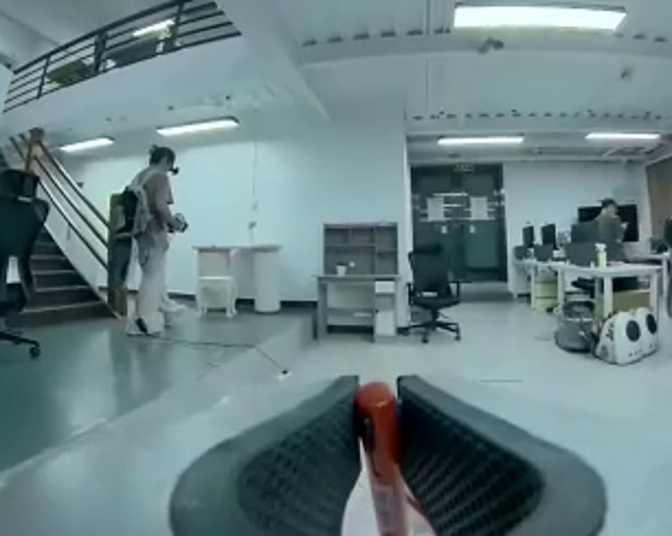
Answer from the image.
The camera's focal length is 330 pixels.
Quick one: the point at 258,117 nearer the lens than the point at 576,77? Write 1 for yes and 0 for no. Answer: 0
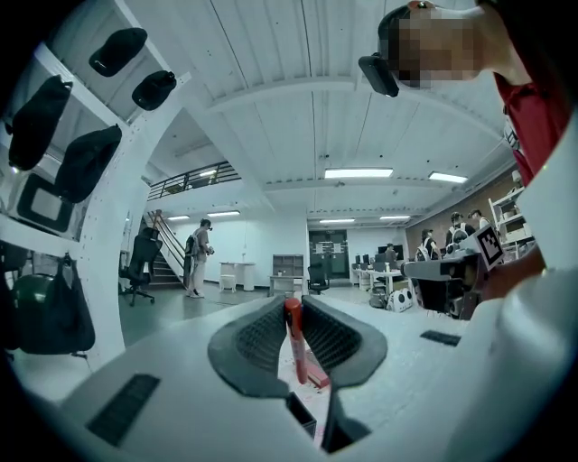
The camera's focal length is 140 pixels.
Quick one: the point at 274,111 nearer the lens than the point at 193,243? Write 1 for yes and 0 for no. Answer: 1
